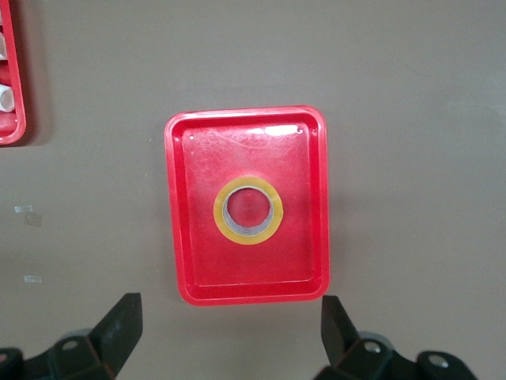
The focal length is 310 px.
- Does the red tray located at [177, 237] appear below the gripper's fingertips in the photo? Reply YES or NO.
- NO
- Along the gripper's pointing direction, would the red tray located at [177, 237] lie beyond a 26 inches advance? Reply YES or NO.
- NO
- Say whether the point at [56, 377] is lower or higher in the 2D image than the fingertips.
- Lower
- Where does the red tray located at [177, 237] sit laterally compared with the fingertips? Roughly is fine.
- Left by 5 inches
